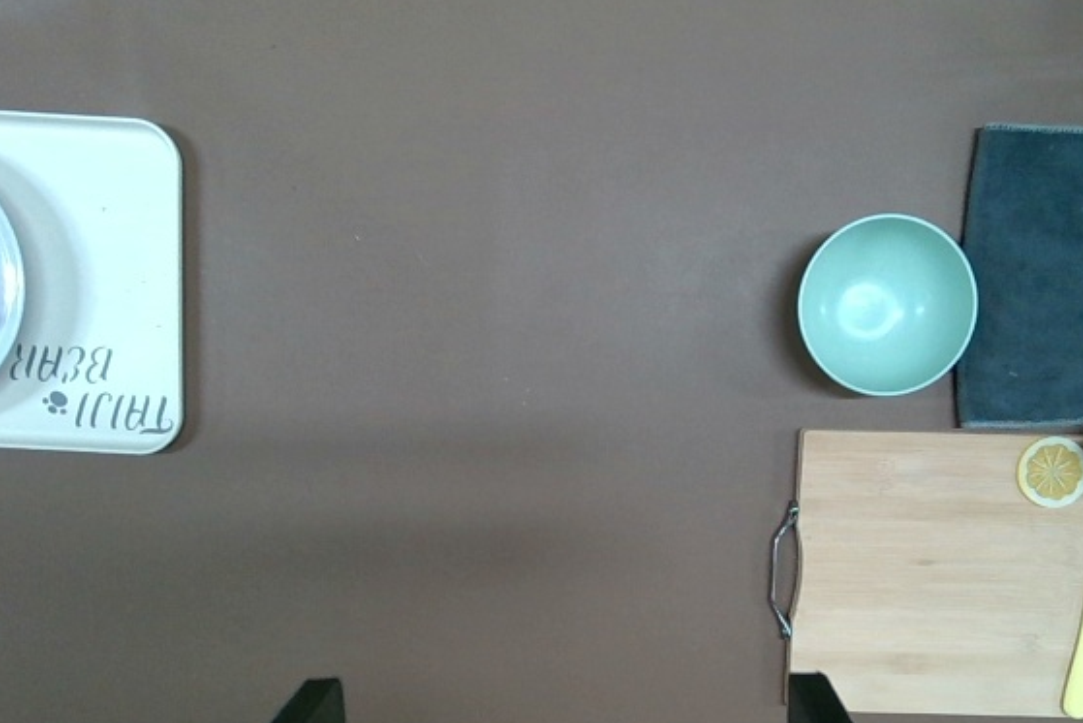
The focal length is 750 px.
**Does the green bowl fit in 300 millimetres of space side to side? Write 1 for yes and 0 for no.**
1

